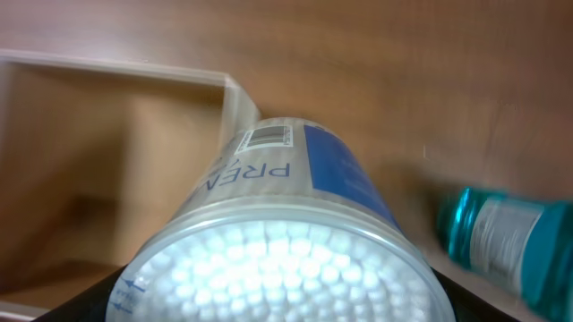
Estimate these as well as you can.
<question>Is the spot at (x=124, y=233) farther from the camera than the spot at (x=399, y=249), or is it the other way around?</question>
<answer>Checking the spot at (x=124, y=233) against the spot at (x=399, y=249), the farther from the camera turns out to be the spot at (x=124, y=233).</answer>
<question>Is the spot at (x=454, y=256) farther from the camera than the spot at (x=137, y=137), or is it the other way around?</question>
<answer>Checking the spot at (x=454, y=256) against the spot at (x=137, y=137), the farther from the camera turns out to be the spot at (x=137, y=137).</answer>
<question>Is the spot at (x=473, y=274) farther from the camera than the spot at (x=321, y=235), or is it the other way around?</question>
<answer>Checking the spot at (x=473, y=274) against the spot at (x=321, y=235), the farther from the camera turns out to be the spot at (x=473, y=274).</answer>
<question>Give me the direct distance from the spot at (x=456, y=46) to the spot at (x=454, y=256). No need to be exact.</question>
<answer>As the crow flies, the spot at (x=456, y=46) to the spot at (x=454, y=256) is 8 inches.</answer>
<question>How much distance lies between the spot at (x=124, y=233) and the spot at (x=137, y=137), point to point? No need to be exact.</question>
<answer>Going straight from the spot at (x=124, y=233) to the spot at (x=137, y=137) covers 4 inches.</answer>
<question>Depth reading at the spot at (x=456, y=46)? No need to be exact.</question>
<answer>The camera's distance to the spot at (x=456, y=46) comes out to 11 inches.</answer>
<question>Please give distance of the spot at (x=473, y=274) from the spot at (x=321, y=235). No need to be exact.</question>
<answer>The spot at (x=473, y=274) and the spot at (x=321, y=235) sit about 11 inches from each other.</answer>
